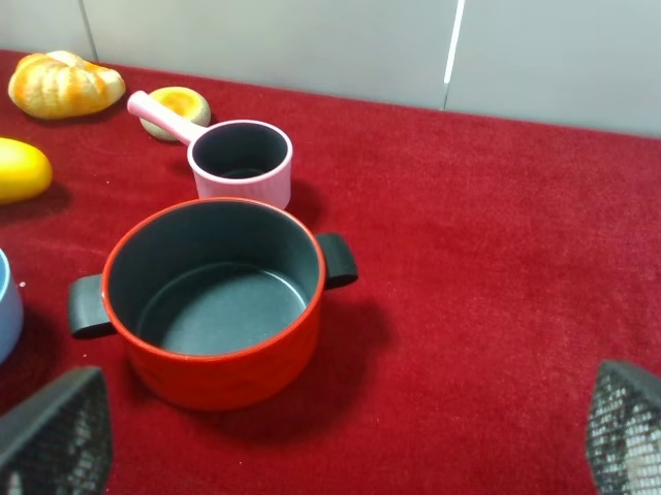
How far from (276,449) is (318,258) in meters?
0.12

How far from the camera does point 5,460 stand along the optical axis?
0.08 m

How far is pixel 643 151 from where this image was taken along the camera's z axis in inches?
24.74

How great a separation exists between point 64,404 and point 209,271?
15.83 inches

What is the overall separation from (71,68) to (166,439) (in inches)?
16.03

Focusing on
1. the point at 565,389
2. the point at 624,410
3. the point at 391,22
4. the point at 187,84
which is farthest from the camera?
the point at 187,84

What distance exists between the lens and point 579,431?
413 millimetres

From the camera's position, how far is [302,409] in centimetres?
41.7

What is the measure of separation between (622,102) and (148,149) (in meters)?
0.48

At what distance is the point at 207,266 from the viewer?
49.3cm

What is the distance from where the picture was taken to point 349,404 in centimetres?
42.0

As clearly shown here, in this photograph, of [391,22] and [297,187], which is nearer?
[297,187]

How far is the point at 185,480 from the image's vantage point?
382mm

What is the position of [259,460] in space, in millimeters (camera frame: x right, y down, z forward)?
(-45, 132, 392)

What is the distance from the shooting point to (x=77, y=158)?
0.59 metres

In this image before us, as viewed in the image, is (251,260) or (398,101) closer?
(251,260)

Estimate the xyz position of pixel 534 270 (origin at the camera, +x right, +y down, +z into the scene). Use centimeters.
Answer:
(16.4, 1.8, 51.2)

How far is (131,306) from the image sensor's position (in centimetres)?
44.1

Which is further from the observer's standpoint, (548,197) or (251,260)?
(548,197)

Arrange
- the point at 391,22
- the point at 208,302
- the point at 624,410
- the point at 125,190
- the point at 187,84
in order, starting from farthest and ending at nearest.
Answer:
the point at 187,84, the point at 391,22, the point at 125,190, the point at 208,302, the point at 624,410

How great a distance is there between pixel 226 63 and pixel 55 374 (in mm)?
402

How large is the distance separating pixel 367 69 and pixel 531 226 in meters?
0.25

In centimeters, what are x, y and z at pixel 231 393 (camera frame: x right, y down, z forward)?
(-6.3, 9.1, 39.5)
